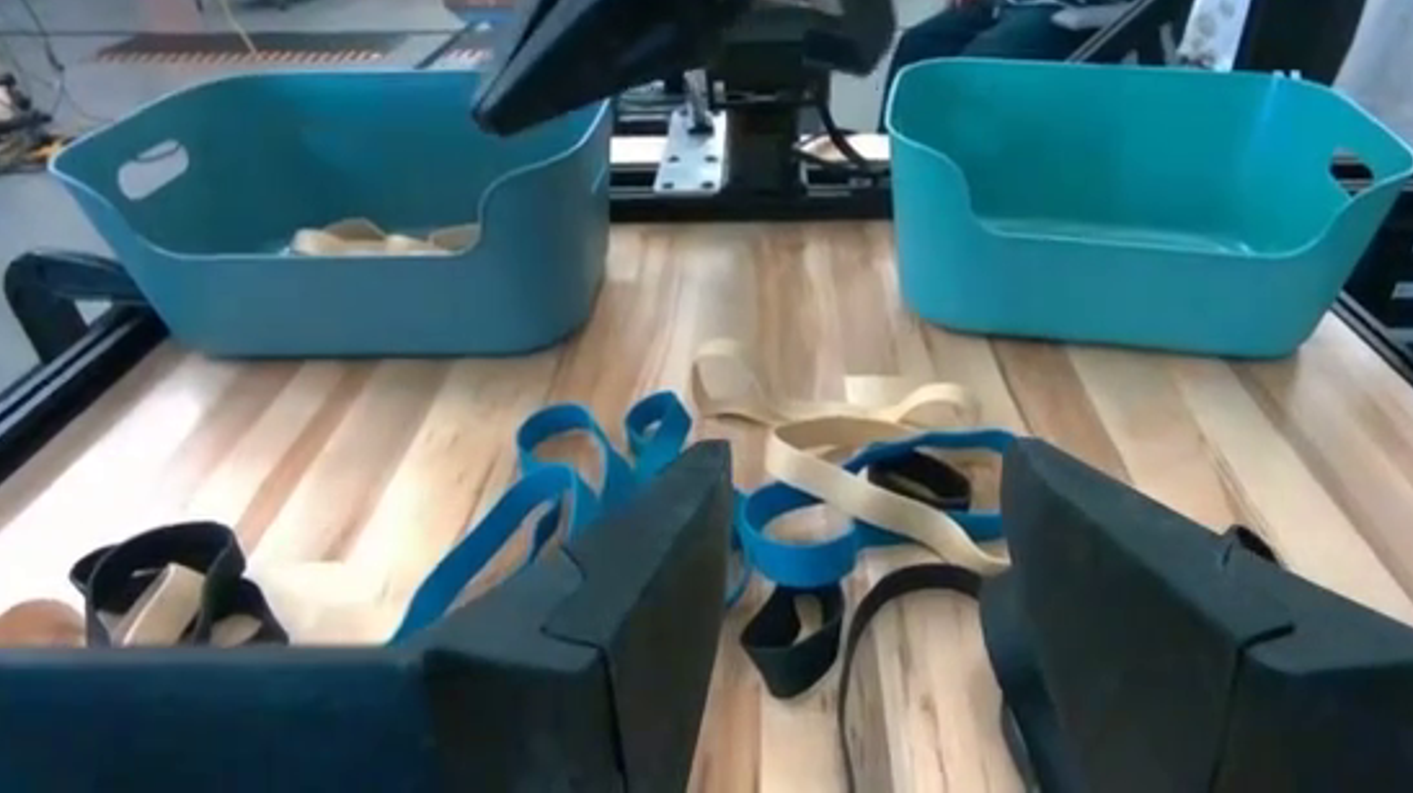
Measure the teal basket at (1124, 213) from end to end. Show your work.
Actual size: about 25.0 cm
Edges: (894, 191), (1381, 224)
Size in pixels = sqrt((1381 - 894)^2 + (224 - 191)^2) = 488 px
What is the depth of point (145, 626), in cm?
28.9
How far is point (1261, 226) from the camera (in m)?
0.580
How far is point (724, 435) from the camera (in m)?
0.429
